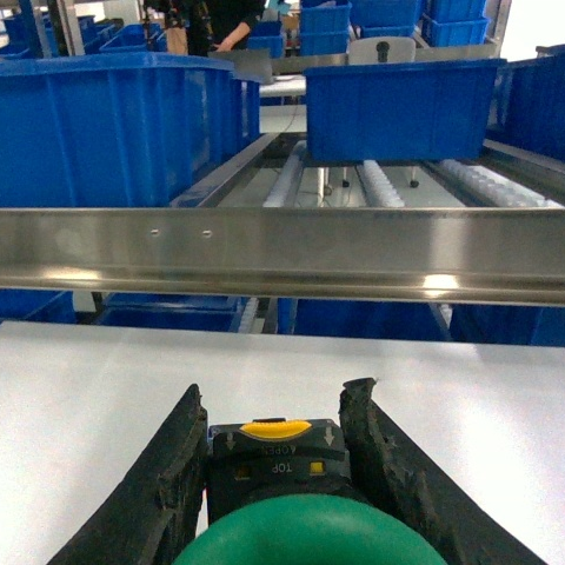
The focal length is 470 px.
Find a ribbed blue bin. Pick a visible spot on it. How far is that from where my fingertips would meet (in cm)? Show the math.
Where the fingertips would meet: pixel (270, 398), depth ≈ 10.1 cm
Ribbed blue bin: pixel (346, 128), depth ≈ 88.5 cm
Forward = object depth - fingertip depth = 88.5 - 10.1 = 78.4 cm
Right of the fingertips ≈ 21.3 cm
Down from the fingertips ≈ -32.8 cm
Total distance = sqrt(forward^2 + right^2 + down^2) = sqrt(78.4^2 + 21.3^2 + (-32.8)^2) = 87.6 cm
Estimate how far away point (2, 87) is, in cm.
47.1
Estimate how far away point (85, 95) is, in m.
0.462
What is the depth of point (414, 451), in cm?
7.6
